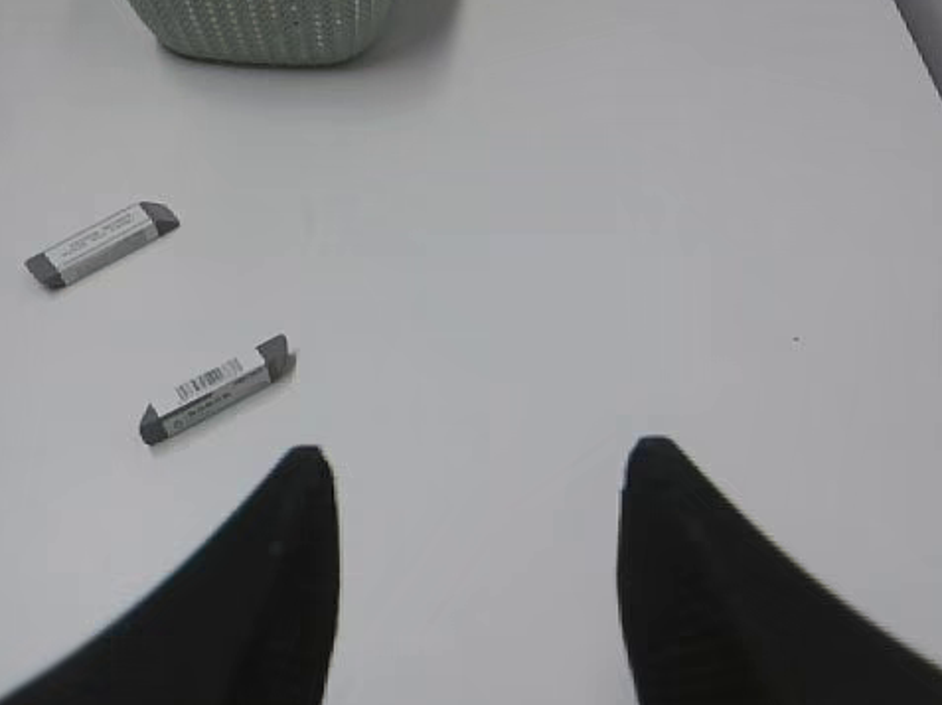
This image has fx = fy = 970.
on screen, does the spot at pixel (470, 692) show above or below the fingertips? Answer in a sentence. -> In the shot, the spot at pixel (470, 692) is below the fingertips.
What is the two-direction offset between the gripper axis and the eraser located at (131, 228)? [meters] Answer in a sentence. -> Aligning the claw with the eraser located at (131, 228) in gripper coordinates takes 0.149 m to the left and 0.069 m down.
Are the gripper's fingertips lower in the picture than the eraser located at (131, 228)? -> Yes.
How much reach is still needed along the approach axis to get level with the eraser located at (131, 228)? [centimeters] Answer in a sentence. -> The forward offset of the eraser located at (131, 228) from the gripper's fingertips along the approach axis is 30.9 cm.
